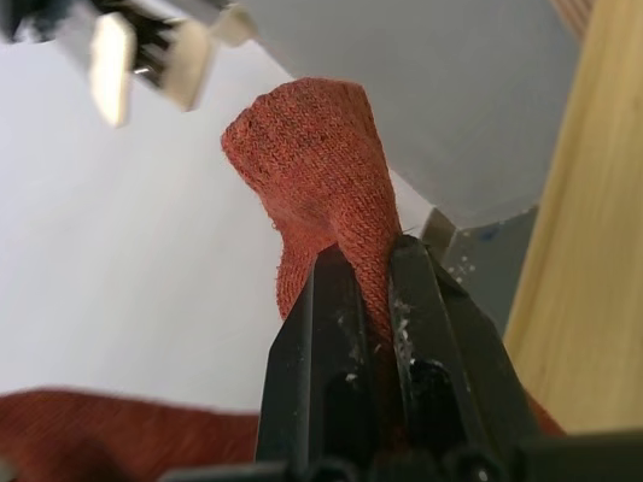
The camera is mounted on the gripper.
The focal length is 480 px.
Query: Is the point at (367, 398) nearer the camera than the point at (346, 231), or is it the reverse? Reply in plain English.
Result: Looking at the point at (367, 398) and the point at (346, 231), the camera sits closer to the point at (367, 398).
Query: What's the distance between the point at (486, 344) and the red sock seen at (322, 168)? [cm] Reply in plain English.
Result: distance from the point at (486, 344) to the red sock seen at (322, 168) is roughly 4.4 cm
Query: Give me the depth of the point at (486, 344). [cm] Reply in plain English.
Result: The point at (486, 344) is at a depth of 6.9 cm.
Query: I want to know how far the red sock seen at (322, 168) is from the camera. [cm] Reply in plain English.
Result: As far as I can tell, the red sock seen at (322, 168) is 9.2 cm from the camera.
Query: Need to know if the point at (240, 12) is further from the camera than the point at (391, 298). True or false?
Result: true
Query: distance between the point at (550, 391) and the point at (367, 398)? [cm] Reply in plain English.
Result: The Euclidean distance from the point at (550, 391) to the point at (367, 398) measures 19.2 cm.
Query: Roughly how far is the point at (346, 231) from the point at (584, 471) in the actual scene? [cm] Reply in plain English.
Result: distance from the point at (346, 231) to the point at (584, 471) is roughly 5.3 cm
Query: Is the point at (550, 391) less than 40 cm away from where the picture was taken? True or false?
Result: true
